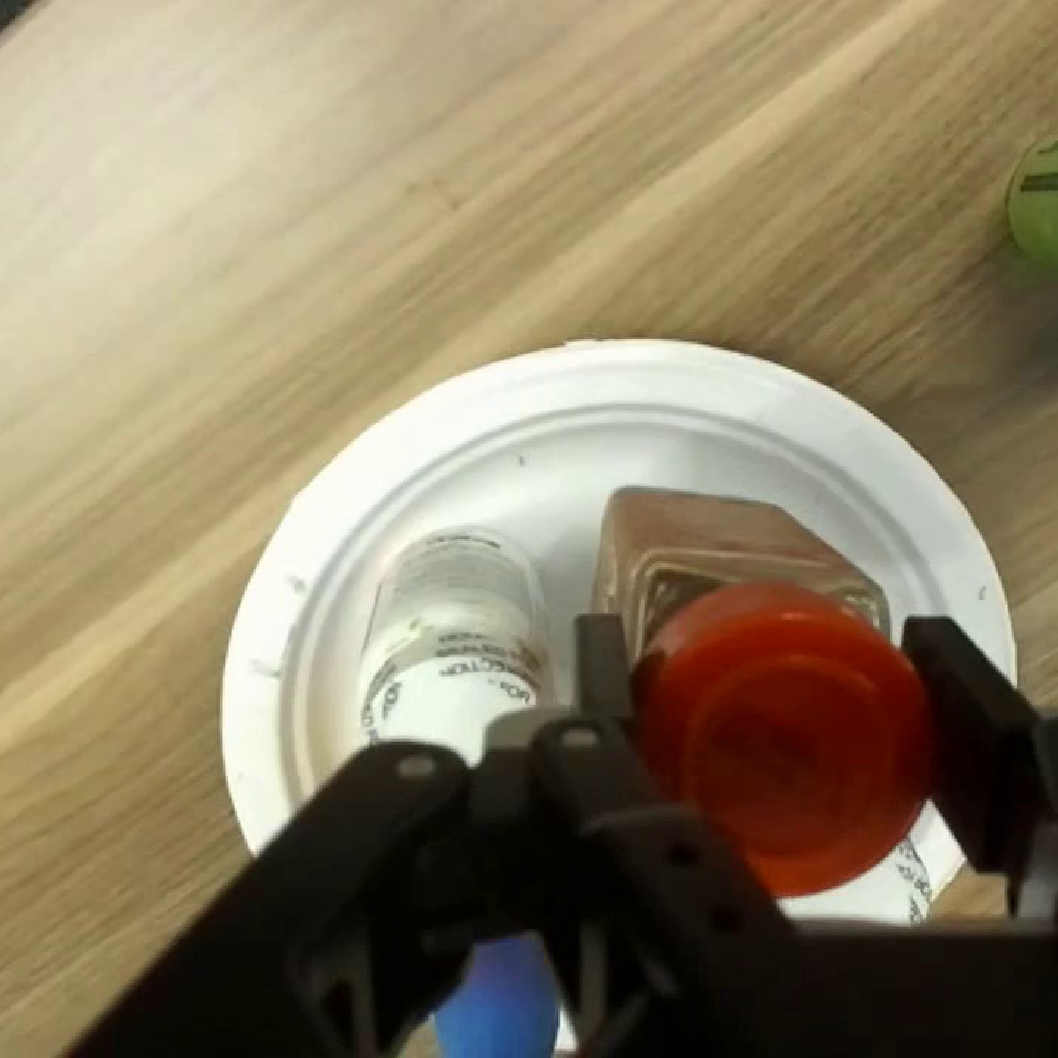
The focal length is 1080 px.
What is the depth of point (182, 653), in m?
0.300
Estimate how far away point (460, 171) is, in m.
0.266
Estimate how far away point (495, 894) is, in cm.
11.8
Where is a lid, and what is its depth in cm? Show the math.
Location: (786, 742)
Edges: (669, 613), (905, 835)
Size in the image = sqrt((905 - 669)^2 + (835 - 613)^2) = 324 px
Real size: about 4.5 cm
Distance = focal length * real size / size in the image = 1080 * 4.5 / 324 = 15.0 cm
